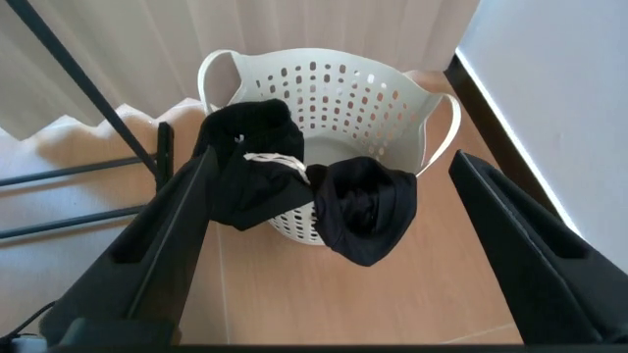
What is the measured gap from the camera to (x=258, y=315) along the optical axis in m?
0.716

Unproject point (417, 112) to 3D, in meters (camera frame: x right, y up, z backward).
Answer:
(0.227, 0.138, -0.677)

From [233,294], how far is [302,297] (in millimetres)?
162

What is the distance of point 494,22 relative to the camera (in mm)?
890

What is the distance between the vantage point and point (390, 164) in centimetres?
79.9

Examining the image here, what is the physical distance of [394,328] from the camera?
702 millimetres

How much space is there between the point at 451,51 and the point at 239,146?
2.859ft

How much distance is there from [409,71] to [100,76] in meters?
0.960

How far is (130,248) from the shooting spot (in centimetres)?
11.7

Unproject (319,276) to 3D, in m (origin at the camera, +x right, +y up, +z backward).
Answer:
(0.020, -0.238, -0.763)

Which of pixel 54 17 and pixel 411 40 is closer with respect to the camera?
pixel 54 17

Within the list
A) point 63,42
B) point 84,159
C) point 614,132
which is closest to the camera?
point 614,132

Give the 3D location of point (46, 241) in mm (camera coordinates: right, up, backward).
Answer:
(-675, -166, -806)

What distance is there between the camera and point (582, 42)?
676mm

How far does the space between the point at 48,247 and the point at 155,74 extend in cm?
52.9

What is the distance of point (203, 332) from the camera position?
2.295ft

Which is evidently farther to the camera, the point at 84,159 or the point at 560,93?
the point at 84,159

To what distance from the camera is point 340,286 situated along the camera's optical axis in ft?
2.458

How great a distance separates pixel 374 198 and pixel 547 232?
380mm

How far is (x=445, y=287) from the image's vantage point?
0.748m

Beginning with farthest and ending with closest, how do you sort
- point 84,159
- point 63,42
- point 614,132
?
1. point 84,159
2. point 63,42
3. point 614,132

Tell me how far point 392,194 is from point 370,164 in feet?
0.302

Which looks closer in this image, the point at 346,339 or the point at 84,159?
the point at 346,339
